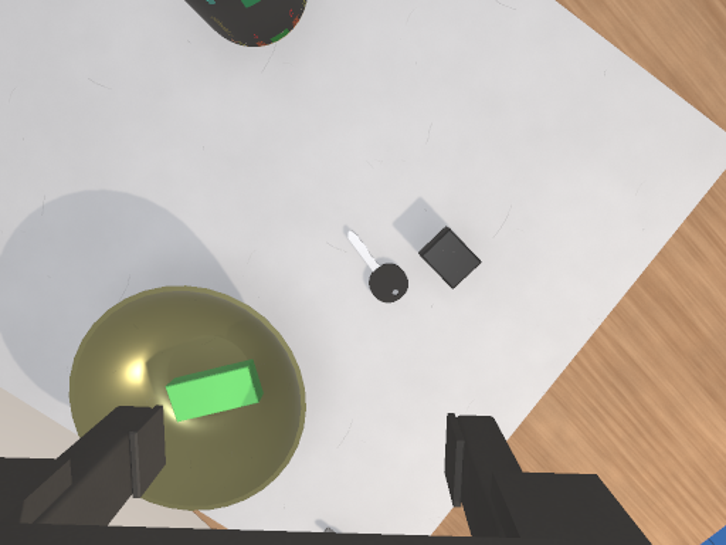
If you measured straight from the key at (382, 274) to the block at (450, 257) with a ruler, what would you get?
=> It comes to 4.5 cm.
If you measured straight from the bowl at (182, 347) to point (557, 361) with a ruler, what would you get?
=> It comes to 24.9 cm.
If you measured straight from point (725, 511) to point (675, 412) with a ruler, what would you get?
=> It comes to 8.4 cm.
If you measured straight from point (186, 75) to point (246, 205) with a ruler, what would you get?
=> It comes to 8.5 cm.
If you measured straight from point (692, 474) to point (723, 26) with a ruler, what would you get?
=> It comes to 28.9 cm.
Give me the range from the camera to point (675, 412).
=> 34.2 cm.
